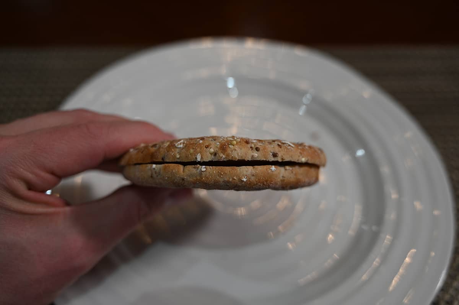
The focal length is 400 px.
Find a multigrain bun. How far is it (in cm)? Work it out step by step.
Position in the image: (224, 163)
Endpoints: (119, 163), (323, 163)
Size in the image = 323 - 119 = 204 px
True size ≈ 9.8 cm
Depth = focal length · true size / size in the image = 400 · 9.8 / 204 = 19.2 cm
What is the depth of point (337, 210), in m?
0.283
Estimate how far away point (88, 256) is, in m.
0.228
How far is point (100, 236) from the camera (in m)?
0.228
